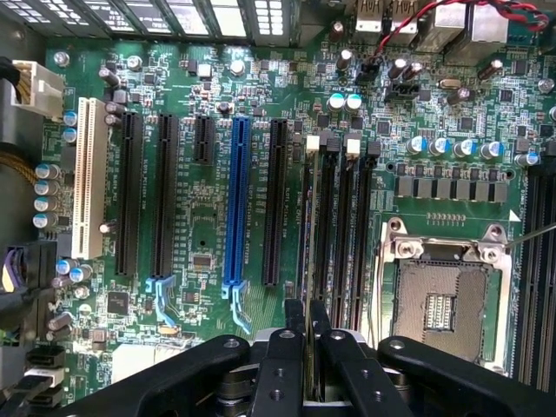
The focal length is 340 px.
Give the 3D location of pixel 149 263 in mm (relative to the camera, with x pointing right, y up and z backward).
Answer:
(-73, -29, -195)

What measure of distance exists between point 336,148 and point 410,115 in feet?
0.17

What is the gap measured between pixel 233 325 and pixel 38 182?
5.29 inches

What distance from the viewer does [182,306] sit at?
195mm

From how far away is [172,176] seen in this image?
190mm

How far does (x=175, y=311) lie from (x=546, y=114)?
23.6 centimetres

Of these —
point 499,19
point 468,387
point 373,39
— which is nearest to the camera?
point 468,387

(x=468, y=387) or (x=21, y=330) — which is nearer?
(x=468, y=387)

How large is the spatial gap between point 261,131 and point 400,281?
0.373ft

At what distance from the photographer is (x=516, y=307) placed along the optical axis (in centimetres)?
19.0

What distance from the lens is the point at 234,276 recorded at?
0.19 metres

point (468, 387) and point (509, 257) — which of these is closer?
point (468, 387)

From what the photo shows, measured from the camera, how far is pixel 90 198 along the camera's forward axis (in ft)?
0.59

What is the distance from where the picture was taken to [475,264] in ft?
0.62

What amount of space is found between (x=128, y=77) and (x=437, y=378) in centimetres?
20.3

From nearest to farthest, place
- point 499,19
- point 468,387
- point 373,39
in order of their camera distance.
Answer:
point 468,387 → point 499,19 → point 373,39

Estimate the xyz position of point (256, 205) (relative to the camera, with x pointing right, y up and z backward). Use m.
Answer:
(-0.012, 0.004, -0.193)

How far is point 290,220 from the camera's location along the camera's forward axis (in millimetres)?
192

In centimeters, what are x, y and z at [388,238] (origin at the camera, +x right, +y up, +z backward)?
(6.2, -1.5, -19.0)

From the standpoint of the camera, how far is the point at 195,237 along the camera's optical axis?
0.637 ft

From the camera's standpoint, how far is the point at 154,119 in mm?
193

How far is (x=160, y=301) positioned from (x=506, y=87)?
22.4 cm
